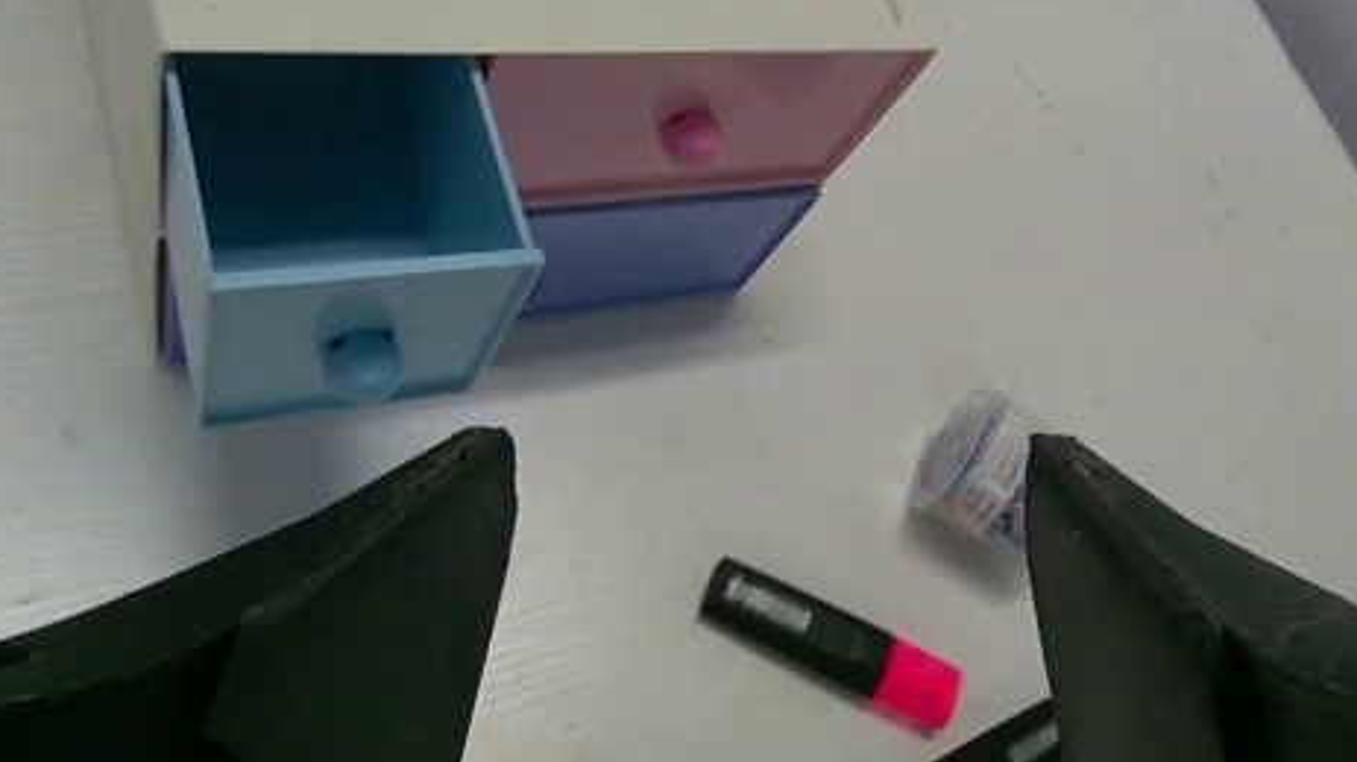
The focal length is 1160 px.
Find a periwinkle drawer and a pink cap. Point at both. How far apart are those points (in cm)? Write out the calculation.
Periwinkle drawer: pixel (622, 253), depth: about 42.5 cm
Pink cap: pixel (921, 687), depth: about 43.2 cm
Offset in the image plane: about 19.7 cm
Depth offset = 43.2 - 42.5 = 0.7 cm
Straight-line distance = sqrt(offset in the image plane^2 + depth offset^2) = sqrt(19.7^2 + 0.7^2) = 19.7 cm
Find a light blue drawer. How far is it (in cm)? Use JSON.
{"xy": [388, 262], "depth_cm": 26.5}
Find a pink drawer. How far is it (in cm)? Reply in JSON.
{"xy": [596, 127], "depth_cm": 34.7}
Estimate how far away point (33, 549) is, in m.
0.336
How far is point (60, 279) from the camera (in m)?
0.374
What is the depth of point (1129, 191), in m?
0.666
